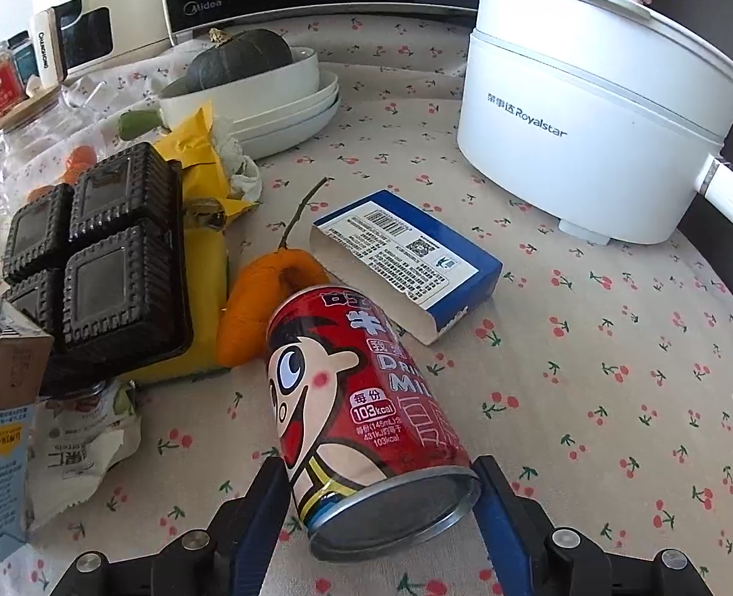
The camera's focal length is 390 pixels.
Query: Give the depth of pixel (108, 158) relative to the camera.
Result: 16.0 centimetres
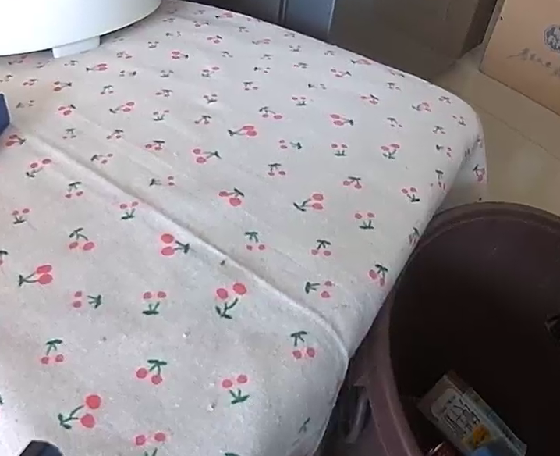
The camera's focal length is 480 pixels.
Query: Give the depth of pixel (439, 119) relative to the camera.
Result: 33.9 centimetres
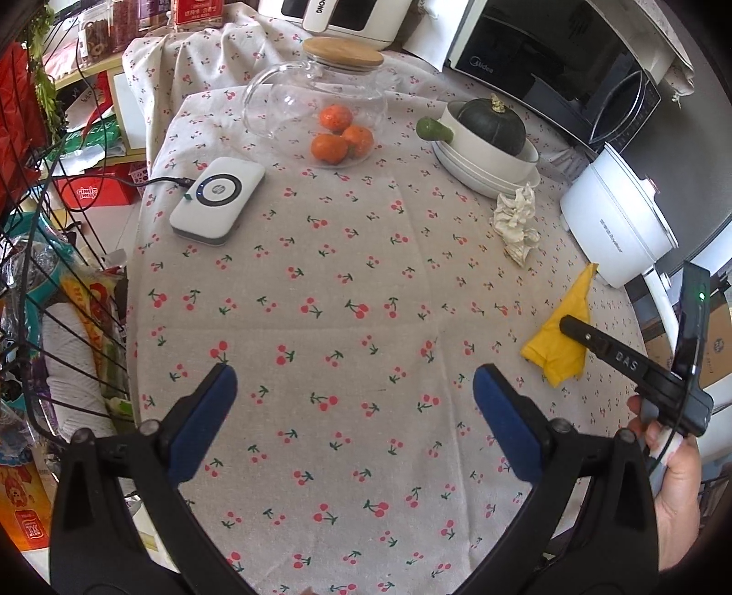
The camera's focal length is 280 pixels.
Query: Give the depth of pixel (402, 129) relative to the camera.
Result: 36.6 centimetres
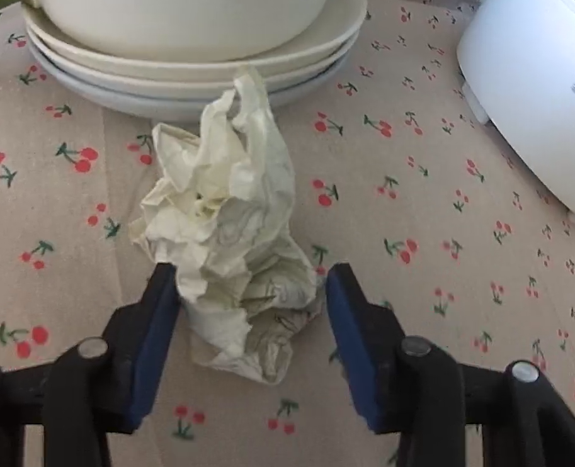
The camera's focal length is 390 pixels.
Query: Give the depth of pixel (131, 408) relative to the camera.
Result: 6.8 centimetres
